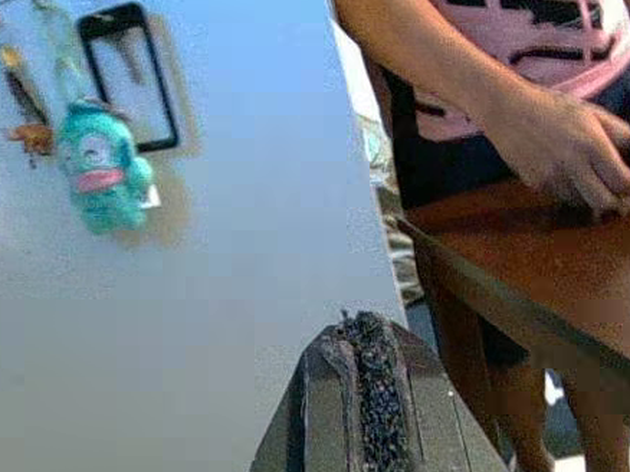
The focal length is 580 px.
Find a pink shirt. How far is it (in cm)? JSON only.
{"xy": [525, 25], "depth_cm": 68.3}
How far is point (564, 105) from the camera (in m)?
0.50
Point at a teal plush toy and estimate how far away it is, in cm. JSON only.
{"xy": [114, 190], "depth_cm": 46.0}
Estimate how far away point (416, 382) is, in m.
0.08
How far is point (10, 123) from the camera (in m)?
0.47
